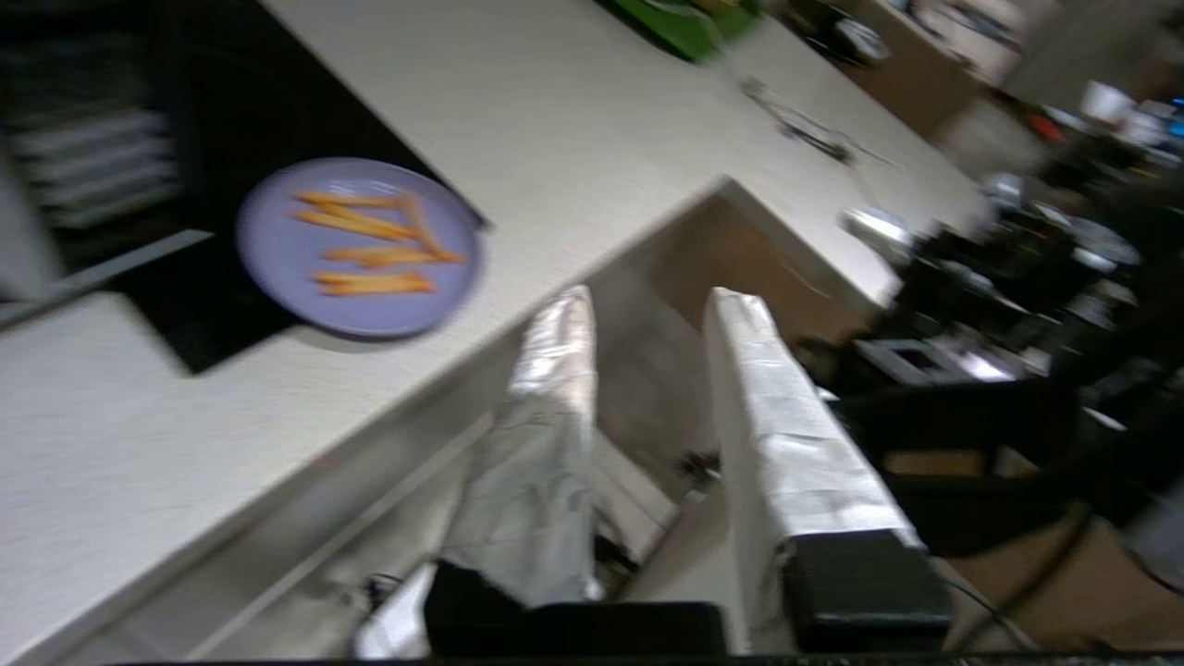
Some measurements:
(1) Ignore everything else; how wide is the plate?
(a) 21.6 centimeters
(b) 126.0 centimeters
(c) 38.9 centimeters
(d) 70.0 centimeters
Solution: a
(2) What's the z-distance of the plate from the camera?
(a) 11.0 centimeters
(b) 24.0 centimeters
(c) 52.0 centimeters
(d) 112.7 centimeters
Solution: c
